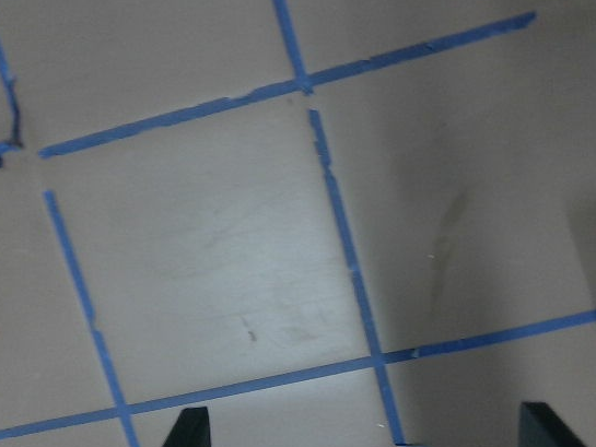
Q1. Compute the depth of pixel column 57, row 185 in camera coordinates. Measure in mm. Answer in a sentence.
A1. The distance between the lens and pixel column 57, row 185 is 446 millimeters.

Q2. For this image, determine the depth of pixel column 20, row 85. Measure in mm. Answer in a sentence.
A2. The z-distance from the camera to pixel column 20, row 85 is 437 millimeters.

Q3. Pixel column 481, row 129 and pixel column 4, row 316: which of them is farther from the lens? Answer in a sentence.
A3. Comparing pixel column 481, row 129 with pixel column 4, row 316, the object at greater depth is pixel column 4, row 316.

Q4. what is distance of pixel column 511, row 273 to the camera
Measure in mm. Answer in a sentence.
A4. Pixel column 511, row 273 lies at roughly 410 millimeters from the camera.

